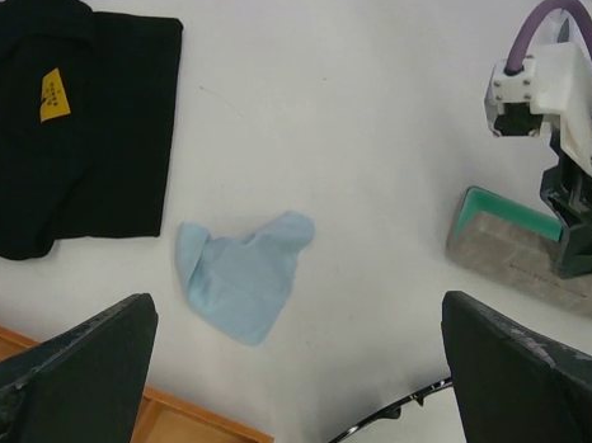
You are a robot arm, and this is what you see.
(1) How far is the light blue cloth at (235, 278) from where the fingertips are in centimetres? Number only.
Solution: 27.2
